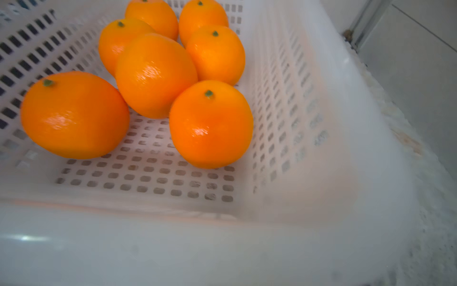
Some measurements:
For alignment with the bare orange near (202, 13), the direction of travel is left.
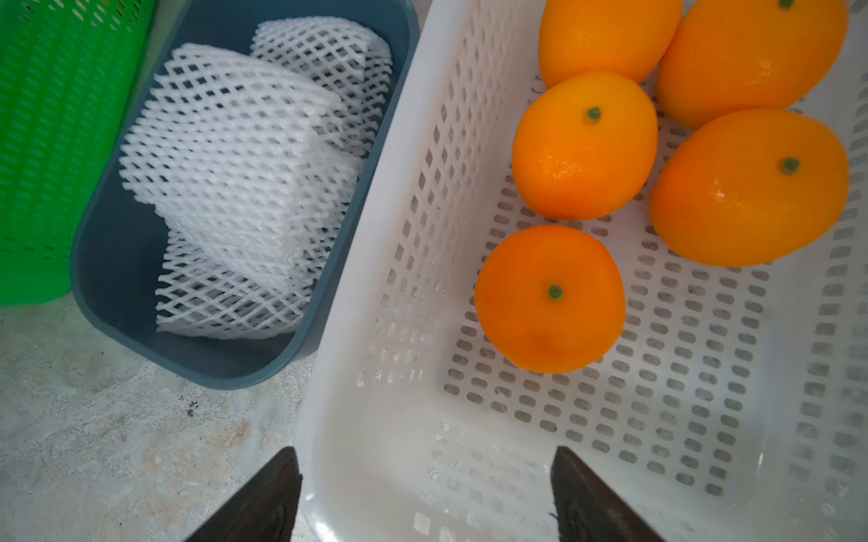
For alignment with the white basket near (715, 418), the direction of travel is right.
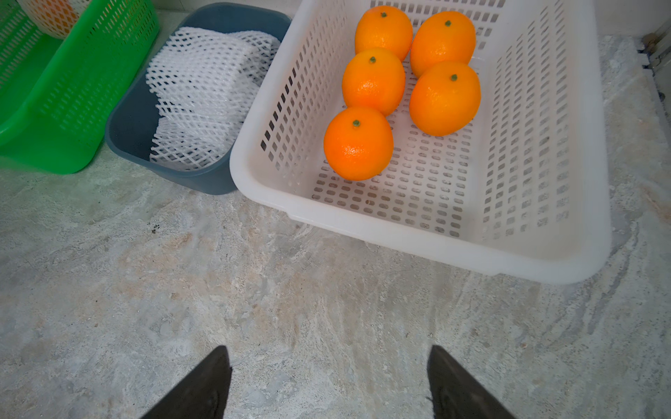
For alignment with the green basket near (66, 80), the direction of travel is left.
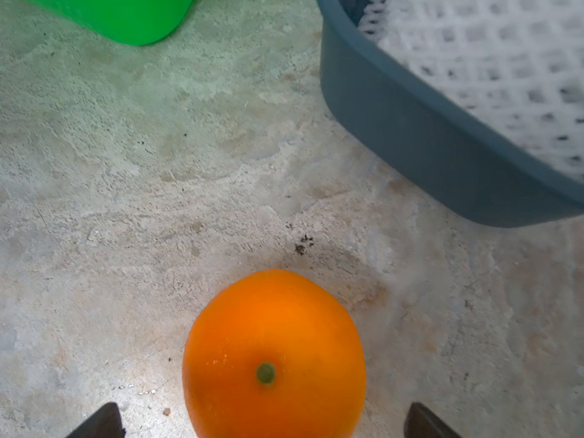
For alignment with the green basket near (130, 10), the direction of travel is left.
